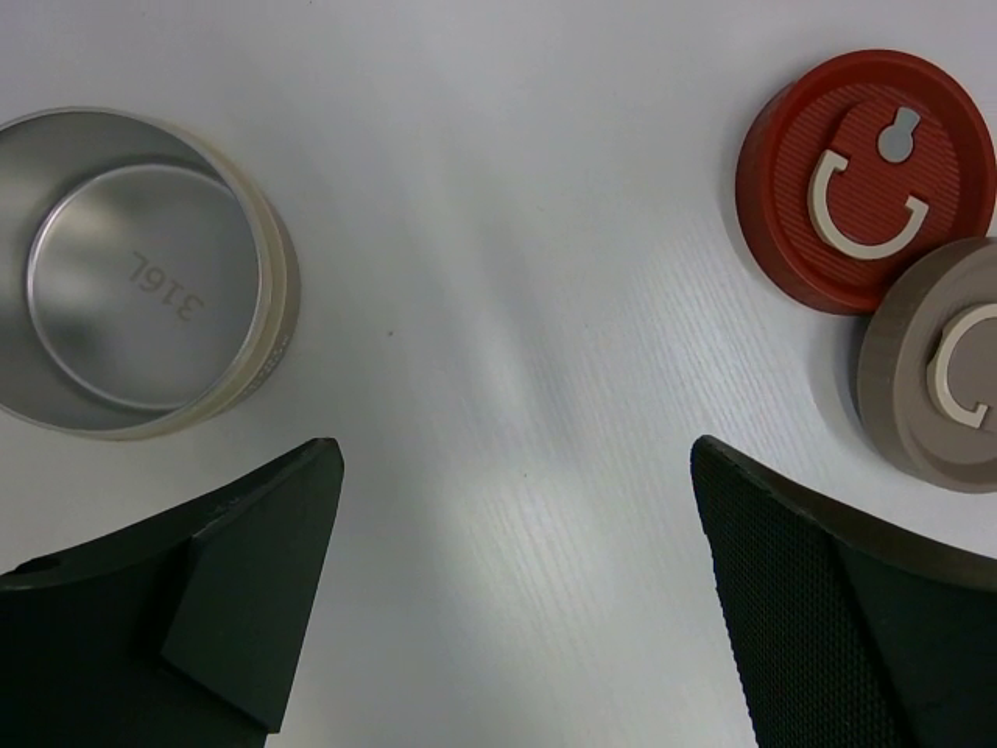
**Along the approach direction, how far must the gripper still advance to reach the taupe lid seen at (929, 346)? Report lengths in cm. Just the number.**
9.9

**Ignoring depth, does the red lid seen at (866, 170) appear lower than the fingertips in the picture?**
no

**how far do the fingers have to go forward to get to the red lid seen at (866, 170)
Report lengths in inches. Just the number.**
6.4

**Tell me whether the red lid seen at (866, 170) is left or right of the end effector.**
right

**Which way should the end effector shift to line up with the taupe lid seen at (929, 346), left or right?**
right

